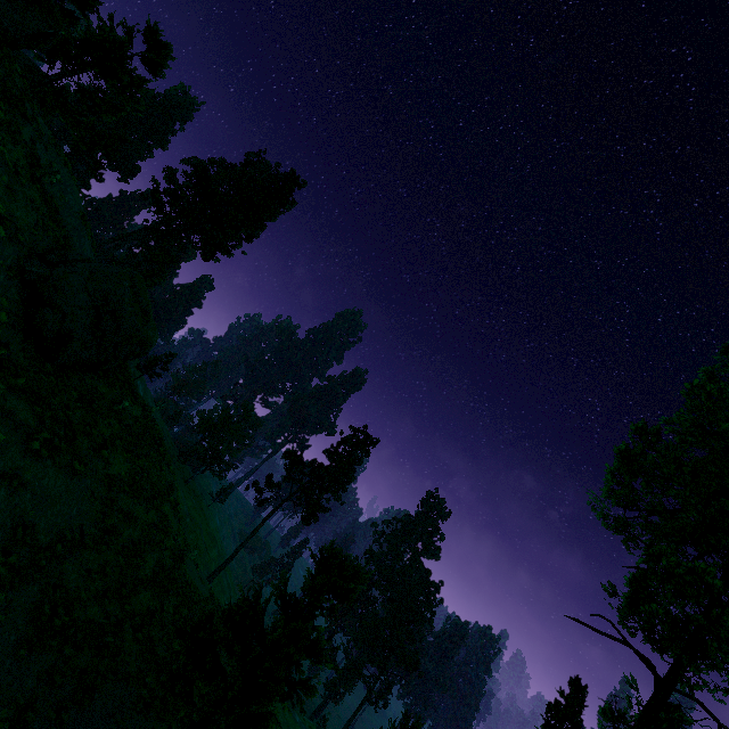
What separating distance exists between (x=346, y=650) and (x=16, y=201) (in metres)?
84.9

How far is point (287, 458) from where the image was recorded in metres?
44.2

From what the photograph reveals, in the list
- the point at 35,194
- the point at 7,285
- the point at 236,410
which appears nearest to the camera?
the point at 7,285

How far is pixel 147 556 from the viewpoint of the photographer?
14.4 meters

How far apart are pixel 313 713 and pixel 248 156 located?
94944mm

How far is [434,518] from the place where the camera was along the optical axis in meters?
71.8

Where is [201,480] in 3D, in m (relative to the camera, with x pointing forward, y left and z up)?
(78.50, 35.20, -24.90)

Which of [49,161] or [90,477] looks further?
[49,161]

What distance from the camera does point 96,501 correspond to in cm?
1232

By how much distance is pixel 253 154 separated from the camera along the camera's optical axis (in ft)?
191

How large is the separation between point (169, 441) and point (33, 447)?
55.3m

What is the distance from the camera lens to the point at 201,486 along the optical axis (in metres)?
74.3

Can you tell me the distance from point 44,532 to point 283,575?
688cm

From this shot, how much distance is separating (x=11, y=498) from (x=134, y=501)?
529 centimetres

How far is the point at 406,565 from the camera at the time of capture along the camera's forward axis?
65.7 m

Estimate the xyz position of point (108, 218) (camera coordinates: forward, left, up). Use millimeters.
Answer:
(78625, 55160, 31573)

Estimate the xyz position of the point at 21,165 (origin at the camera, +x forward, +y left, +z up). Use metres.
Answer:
(11.59, 10.92, 6.32)

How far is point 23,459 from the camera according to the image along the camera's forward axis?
31.6 ft

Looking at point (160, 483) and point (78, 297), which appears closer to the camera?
point (78, 297)

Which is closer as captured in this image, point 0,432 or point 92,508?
point 0,432

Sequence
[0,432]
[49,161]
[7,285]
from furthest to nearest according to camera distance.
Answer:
1. [49,161]
2. [7,285]
3. [0,432]

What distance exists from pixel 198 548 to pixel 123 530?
33.4m

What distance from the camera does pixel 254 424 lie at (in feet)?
247
